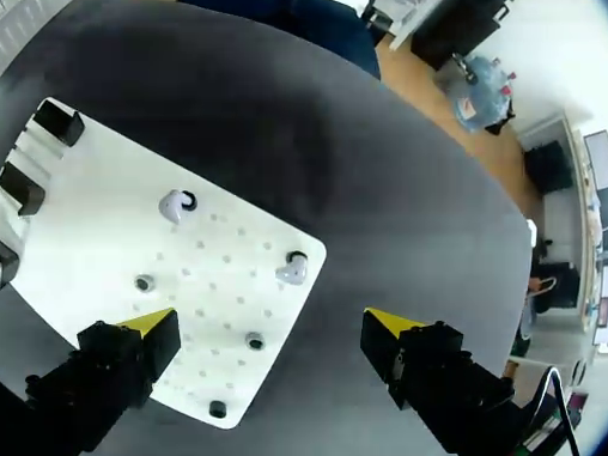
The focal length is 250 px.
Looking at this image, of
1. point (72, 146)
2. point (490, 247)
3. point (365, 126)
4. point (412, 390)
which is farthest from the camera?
point (490, 247)

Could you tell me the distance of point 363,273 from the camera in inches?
7.62

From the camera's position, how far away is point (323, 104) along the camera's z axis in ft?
0.679

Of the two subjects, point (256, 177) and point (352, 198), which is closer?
point (256, 177)

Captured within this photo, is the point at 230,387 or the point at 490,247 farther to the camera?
the point at 490,247

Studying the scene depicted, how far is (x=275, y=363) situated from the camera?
0.163 metres

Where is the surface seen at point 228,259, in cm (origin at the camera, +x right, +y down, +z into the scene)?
(-4.9, 2.0, 15.8)

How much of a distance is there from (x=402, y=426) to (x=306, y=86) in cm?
35.0

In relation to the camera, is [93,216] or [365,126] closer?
[93,216]

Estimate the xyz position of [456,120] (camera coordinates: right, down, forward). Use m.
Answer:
(1.092, -0.742, 1.432)

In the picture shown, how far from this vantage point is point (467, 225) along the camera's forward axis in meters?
0.243

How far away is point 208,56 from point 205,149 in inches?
3.97

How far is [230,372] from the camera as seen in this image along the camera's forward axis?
0.147 meters

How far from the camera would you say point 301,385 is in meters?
0.166

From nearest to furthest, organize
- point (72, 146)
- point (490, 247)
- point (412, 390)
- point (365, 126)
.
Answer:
1. point (412, 390)
2. point (72, 146)
3. point (365, 126)
4. point (490, 247)

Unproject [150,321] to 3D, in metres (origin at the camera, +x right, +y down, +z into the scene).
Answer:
(-0.061, 0.038, 0.083)

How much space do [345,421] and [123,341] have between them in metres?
0.199

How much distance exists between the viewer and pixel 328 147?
20.1 cm

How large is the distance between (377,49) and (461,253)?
1.637 m

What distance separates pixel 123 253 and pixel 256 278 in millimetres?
93

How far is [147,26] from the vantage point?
0.546 feet

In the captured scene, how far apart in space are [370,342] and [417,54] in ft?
6.885

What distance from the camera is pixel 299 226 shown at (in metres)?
0.183
